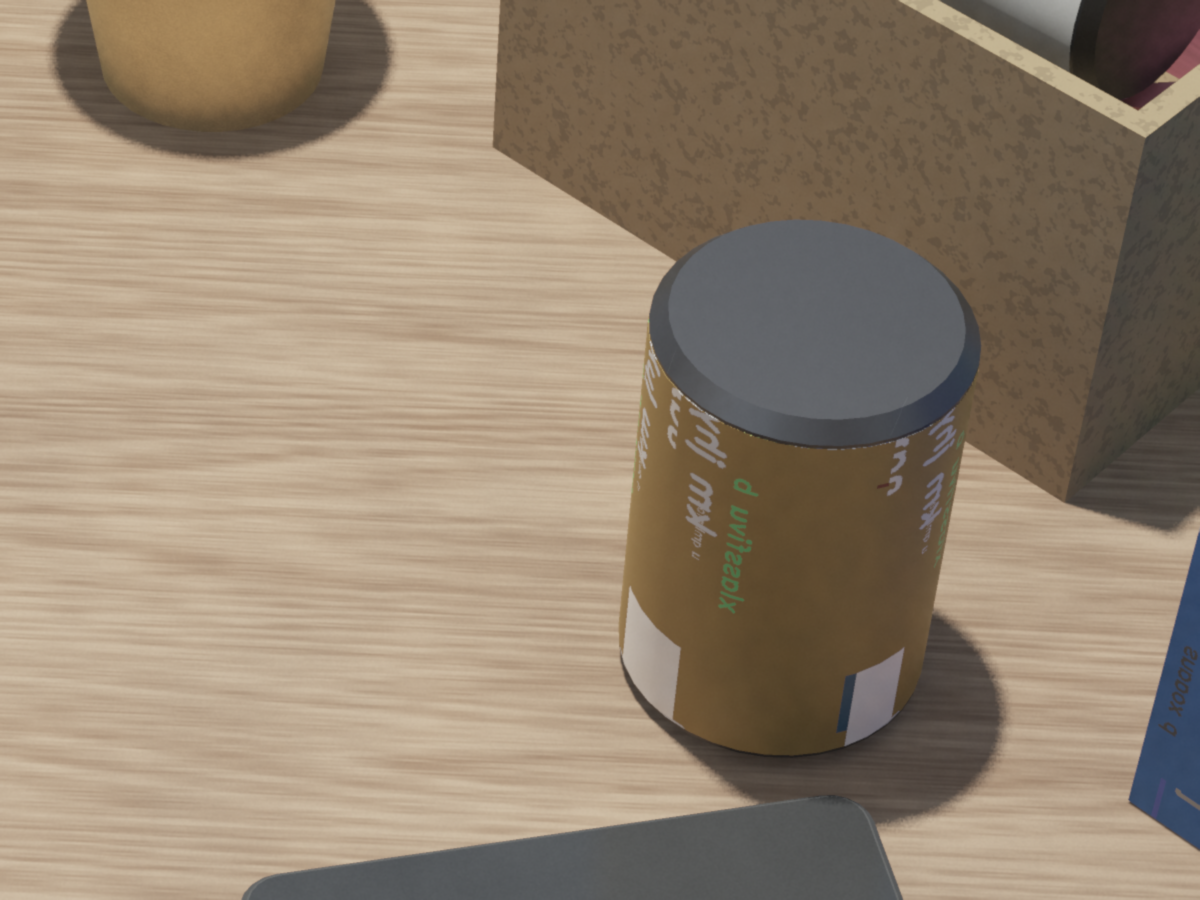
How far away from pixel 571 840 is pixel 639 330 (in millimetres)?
184

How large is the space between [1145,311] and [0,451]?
0.290 m

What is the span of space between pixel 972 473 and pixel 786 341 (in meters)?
0.147

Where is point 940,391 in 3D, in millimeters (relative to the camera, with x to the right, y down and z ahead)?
(74, -13, 741)

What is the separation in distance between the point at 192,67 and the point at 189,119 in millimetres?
21

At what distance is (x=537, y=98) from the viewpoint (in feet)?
3.080

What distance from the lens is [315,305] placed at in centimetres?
91.1

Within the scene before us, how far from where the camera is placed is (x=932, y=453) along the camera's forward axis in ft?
2.451

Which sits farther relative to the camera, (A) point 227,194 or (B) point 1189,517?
(A) point 227,194

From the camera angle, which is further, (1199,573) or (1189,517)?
(1189,517)

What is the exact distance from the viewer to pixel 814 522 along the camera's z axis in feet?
2.451

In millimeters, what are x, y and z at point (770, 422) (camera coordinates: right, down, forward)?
(37, -6, 732)

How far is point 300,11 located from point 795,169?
0.153m

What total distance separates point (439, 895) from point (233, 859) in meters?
0.050

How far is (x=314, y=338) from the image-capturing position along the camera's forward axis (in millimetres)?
902

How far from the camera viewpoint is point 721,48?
0.877 metres

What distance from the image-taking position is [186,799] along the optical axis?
0.787m

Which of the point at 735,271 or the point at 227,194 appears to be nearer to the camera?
the point at 735,271

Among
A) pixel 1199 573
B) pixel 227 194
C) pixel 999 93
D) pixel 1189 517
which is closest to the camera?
pixel 1199 573

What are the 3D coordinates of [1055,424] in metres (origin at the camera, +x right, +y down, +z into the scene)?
(0.115, -0.006, 0.862)

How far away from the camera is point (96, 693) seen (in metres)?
0.808

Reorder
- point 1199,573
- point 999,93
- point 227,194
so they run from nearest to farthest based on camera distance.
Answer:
point 1199,573 → point 999,93 → point 227,194

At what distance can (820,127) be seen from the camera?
866mm
